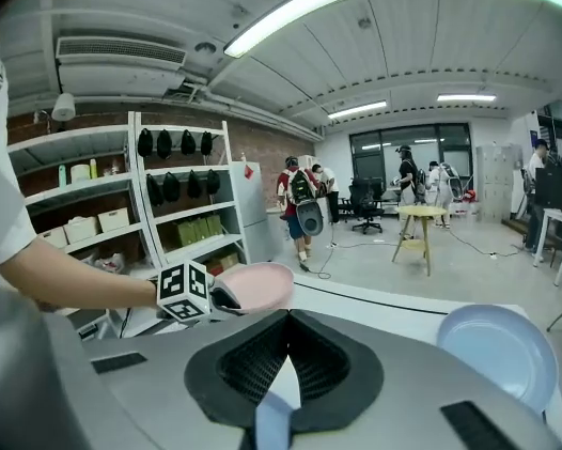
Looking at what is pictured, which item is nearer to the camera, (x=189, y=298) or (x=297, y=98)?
(x=189, y=298)

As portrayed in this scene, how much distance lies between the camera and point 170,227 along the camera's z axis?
1824 mm

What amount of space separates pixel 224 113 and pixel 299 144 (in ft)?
8.08

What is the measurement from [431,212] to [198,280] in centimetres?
204.9

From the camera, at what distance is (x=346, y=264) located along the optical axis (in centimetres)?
207.4

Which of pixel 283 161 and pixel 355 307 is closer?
pixel 355 307

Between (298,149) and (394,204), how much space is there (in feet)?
10.20

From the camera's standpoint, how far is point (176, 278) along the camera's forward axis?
0.24 m

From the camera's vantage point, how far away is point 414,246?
159.8 centimetres

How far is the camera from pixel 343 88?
2.42 m

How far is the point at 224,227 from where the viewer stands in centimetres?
218.6

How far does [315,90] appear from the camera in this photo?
2.54 metres

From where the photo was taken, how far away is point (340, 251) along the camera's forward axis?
2.50m

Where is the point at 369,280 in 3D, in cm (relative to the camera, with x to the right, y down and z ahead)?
(99.3, 62.6, 163.1)

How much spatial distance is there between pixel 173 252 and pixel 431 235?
3.96 m

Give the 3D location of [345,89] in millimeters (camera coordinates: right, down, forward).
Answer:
(1167, -2537, 2392)

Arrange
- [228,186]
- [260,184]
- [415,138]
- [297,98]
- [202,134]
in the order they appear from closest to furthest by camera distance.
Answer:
[202,134], [228,186], [260,184], [297,98], [415,138]
